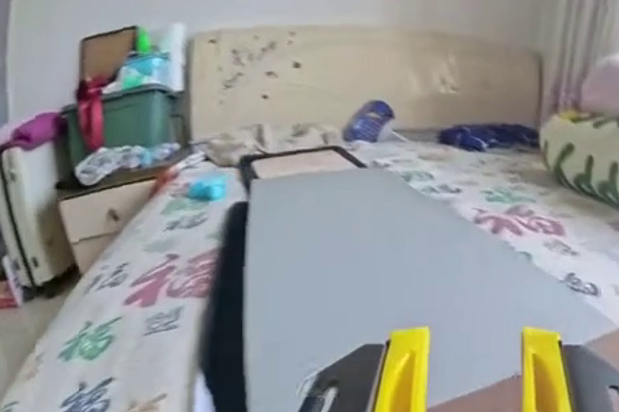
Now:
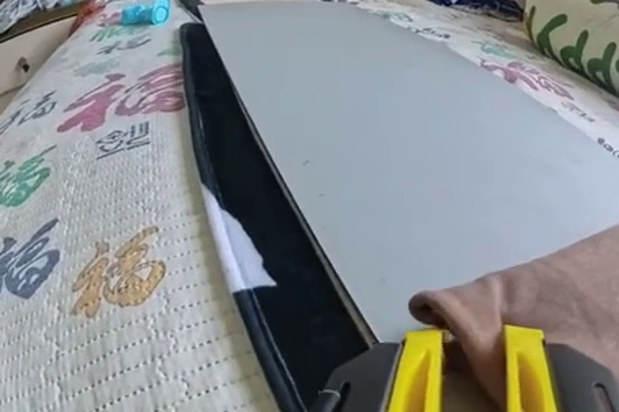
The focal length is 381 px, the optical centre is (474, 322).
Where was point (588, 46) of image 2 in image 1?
[595, 171]
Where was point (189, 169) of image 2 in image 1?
[195, 353]
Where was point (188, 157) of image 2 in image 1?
[197, 342]
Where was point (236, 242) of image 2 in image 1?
[203, 411]
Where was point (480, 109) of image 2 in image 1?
[439, 274]
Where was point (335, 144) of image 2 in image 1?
[292, 332]
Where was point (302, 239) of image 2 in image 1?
[242, 410]
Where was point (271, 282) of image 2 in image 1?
out of view
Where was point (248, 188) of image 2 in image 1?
[223, 370]
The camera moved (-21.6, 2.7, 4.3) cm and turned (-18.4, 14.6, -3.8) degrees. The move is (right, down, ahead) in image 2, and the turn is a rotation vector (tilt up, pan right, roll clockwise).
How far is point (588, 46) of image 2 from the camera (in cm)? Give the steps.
Same point in image 1: (595, 171)
Lens distortion: too large to triangulate
Depth ~ 108.7 cm
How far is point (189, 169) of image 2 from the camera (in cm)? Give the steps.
Same point in image 1: (195, 353)
Lens distortion: too large to triangulate
Depth ~ 27.4 cm
